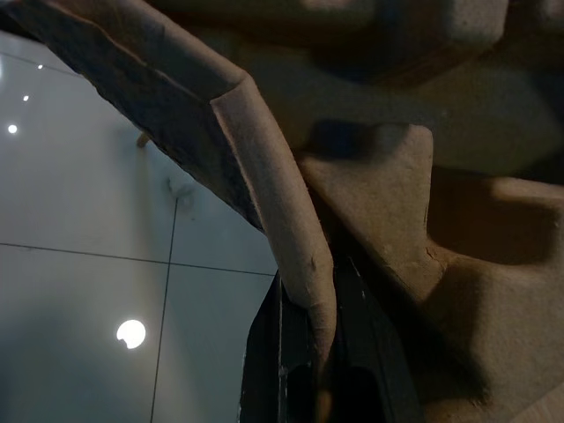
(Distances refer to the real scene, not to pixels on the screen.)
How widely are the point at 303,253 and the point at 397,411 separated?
3.2 centimetres

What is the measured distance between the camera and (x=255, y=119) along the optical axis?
7.2 centimetres

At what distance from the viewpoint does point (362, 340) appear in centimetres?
7.0

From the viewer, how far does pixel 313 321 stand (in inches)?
2.92

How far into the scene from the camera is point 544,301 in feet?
0.270

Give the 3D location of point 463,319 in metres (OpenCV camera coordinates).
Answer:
(0.042, 0.026, 0.083)

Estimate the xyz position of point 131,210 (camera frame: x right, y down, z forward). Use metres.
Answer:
(-0.382, 0.007, 0.906)

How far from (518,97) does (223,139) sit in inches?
4.80

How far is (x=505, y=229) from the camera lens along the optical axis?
3.80 inches

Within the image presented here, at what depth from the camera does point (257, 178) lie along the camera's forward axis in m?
0.072

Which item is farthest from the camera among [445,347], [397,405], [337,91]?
[337,91]

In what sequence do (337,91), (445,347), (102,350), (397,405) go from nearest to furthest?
(397,405), (445,347), (337,91), (102,350)

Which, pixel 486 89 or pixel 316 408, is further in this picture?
pixel 486 89

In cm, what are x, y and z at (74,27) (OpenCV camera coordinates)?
(-4.7, -4.1, 8.0)

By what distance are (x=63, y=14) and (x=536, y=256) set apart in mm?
125

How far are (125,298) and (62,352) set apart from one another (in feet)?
0.573

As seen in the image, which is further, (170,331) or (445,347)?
(170,331)

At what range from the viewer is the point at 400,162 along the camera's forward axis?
8.9cm

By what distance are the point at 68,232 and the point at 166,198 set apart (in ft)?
0.795

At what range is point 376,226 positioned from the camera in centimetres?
9.0

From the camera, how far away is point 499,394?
3.10 inches

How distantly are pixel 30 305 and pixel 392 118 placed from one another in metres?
0.959

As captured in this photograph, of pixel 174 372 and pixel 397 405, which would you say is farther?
pixel 174 372
